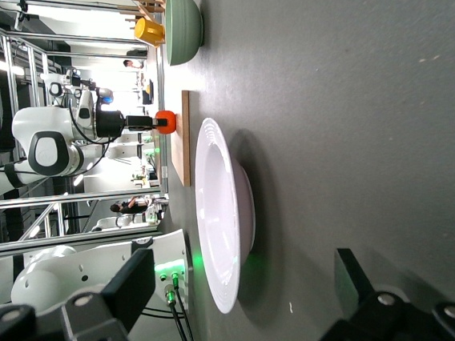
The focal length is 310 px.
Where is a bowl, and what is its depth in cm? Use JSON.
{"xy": [225, 205], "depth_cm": 40.0}
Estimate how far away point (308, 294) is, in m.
0.225
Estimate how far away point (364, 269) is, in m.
0.167
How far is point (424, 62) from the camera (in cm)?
12.8
